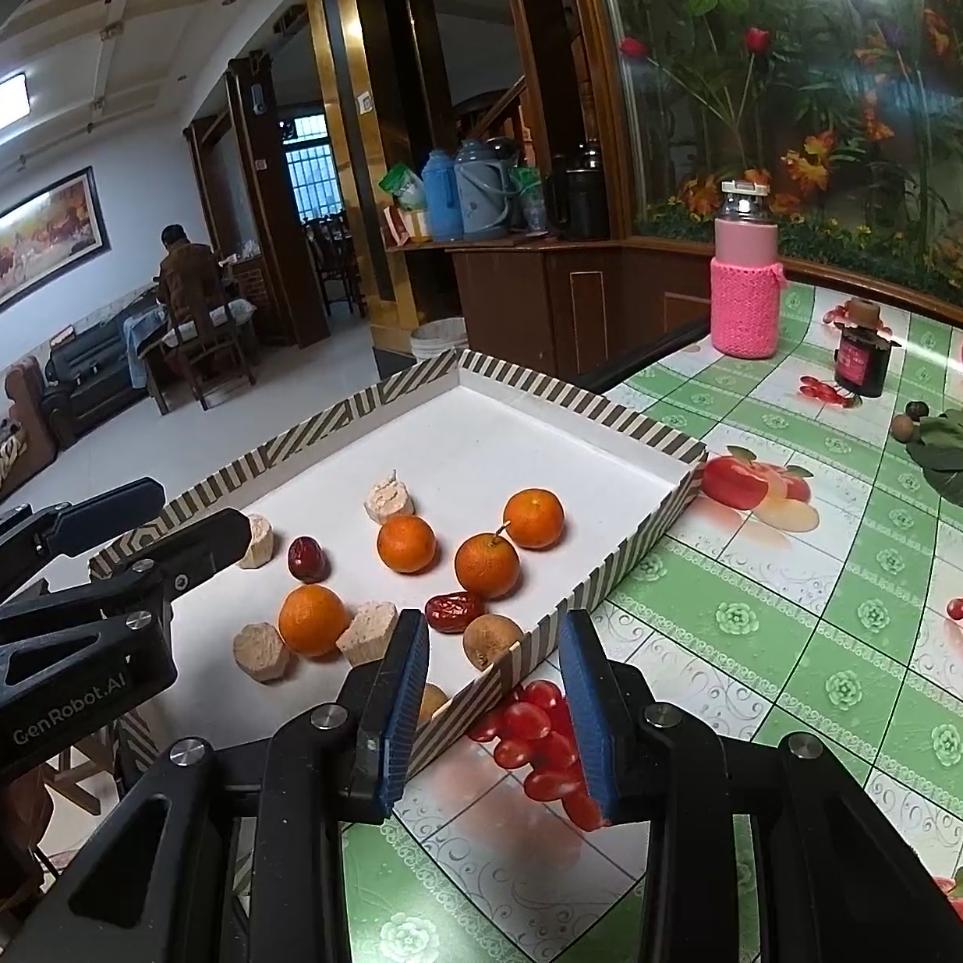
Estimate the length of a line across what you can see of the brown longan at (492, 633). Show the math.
True span ≈ 2.4 cm
Opposite edges: (467, 656), (509, 619)
Apparent span = √((509 - 467)² + (656 - 619)²) = 56 px
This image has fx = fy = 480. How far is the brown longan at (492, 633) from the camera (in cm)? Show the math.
Depth = focal length · true span / apparent span = 480 · 2.4 / 56 = 20.6 cm
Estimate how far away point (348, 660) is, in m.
0.21
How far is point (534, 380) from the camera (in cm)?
34.2
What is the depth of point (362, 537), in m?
0.28
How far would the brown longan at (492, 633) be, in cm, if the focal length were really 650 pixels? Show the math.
Depth = focal length · true span / apparent span = 650 · 2.4 / 56 = 27.9 cm
